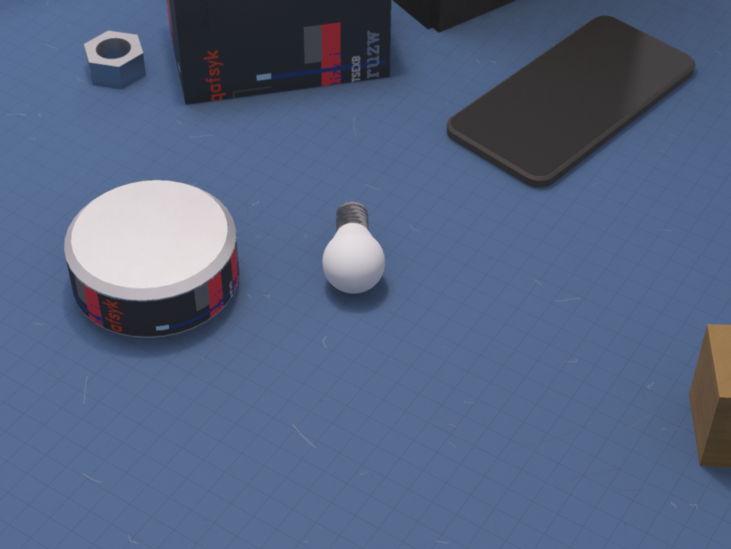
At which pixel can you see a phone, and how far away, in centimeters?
(569, 101), 81.1 centimeters

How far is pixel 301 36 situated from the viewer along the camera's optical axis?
803 mm

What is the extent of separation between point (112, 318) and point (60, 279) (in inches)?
2.15

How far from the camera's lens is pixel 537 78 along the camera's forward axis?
82.5 centimetres

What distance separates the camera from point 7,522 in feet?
2.019

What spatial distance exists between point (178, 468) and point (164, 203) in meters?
0.145

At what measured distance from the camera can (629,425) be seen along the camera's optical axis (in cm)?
65.5

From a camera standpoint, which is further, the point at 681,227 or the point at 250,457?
the point at 681,227

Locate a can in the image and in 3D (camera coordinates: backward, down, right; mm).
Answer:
[152, 258], at (-681, -8, -104)

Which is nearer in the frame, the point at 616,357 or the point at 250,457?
the point at 250,457

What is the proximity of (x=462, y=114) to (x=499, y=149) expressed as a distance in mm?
36

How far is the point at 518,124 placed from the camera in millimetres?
795

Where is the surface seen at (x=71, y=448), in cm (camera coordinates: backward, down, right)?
(-64.4, 8.0, -13.5)

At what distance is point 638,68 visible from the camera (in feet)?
2.731

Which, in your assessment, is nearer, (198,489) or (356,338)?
(198,489)

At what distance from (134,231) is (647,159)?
29.2cm

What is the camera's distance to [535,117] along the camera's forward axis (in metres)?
0.800

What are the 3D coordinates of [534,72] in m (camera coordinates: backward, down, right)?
(-0.829, -0.120, 0.100)

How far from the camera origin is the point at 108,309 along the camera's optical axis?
677 millimetres
